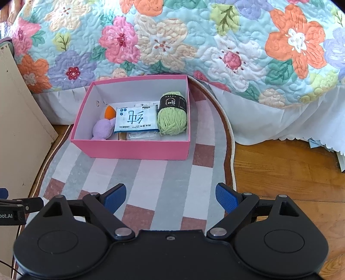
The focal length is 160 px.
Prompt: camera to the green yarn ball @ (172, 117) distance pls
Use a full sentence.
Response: The depth of the green yarn ball @ (172, 117) is 38.3cm.

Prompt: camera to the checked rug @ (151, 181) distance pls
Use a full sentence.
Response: The depth of the checked rug @ (151, 181) is 37.7cm.

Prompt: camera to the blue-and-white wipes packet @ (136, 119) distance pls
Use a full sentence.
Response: The depth of the blue-and-white wipes packet @ (136, 119) is 40.2cm.

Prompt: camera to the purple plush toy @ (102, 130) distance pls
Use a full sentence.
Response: The depth of the purple plush toy @ (102, 130) is 39.9cm.

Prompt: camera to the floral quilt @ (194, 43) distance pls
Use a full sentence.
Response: The depth of the floral quilt @ (194, 43) is 26.8cm.

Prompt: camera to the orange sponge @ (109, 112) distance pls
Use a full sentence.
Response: The depth of the orange sponge @ (109, 112) is 42.9cm.

